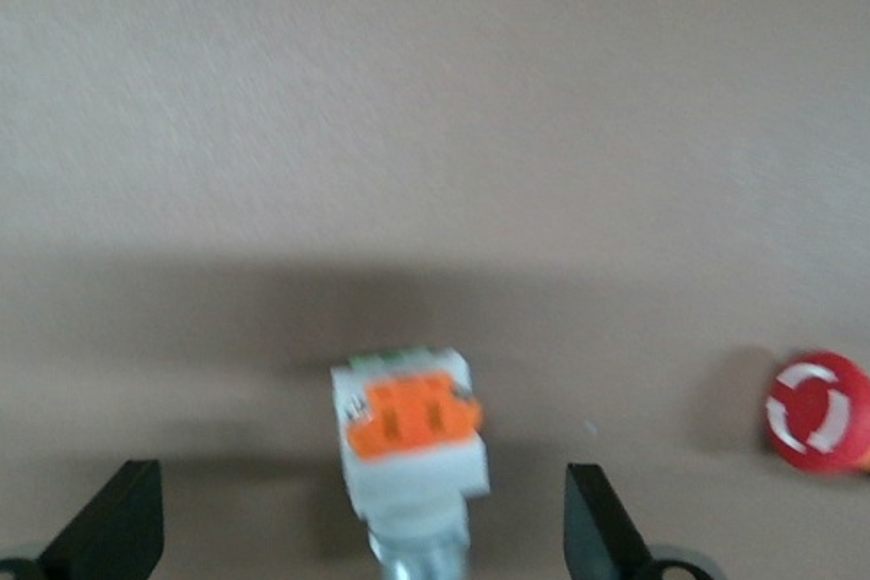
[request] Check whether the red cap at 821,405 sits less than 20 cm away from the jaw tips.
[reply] Yes.
